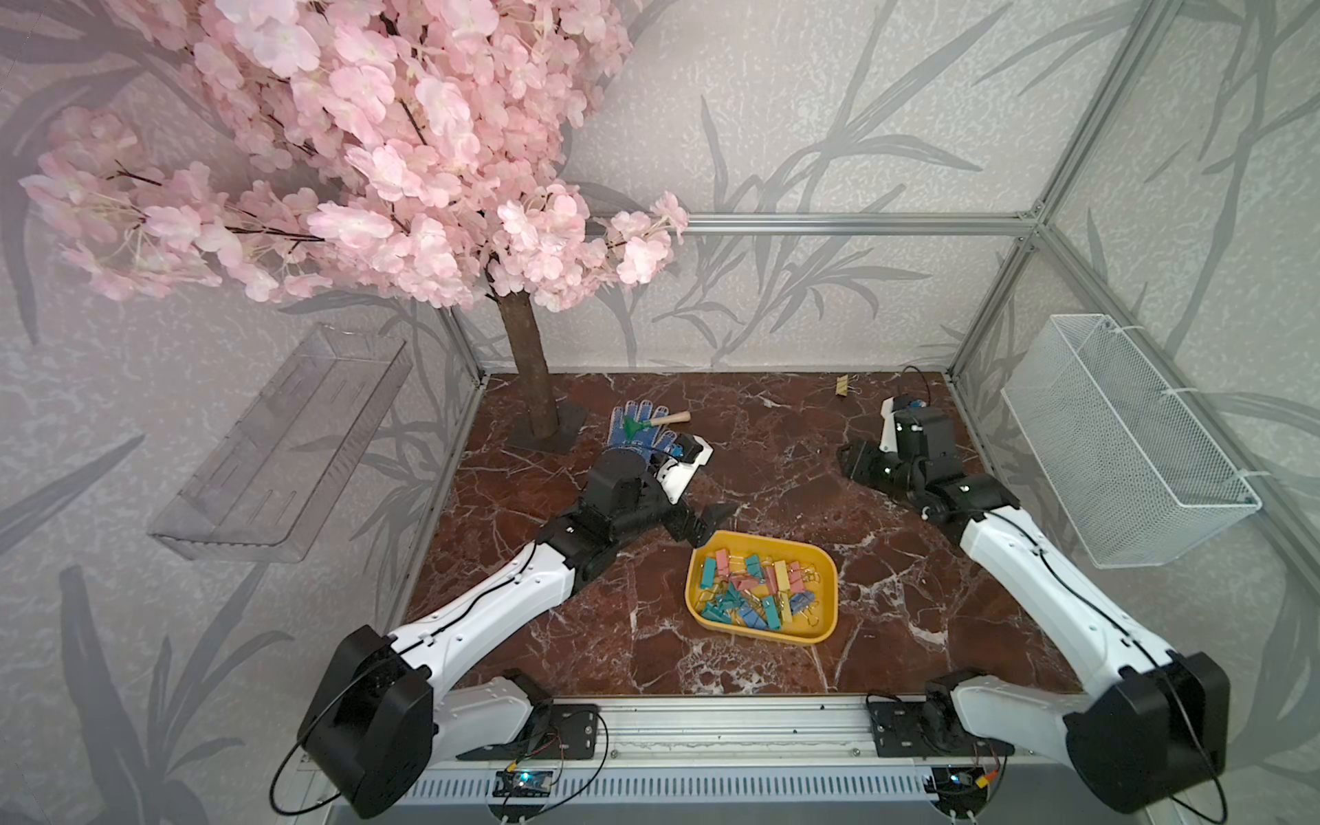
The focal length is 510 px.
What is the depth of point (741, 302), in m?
1.138
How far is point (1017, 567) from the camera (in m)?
0.498
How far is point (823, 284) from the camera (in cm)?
110.4
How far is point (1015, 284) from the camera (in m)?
1.049
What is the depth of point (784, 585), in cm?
86.6
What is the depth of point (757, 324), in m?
1.183
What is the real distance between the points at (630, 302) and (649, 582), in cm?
59.9
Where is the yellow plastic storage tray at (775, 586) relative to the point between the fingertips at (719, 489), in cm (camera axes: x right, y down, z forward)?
10.2, 18.1, 10.1
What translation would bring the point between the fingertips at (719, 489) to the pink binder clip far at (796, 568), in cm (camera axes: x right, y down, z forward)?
14.0, 15.4, 11.2
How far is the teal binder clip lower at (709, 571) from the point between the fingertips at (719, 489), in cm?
19.9
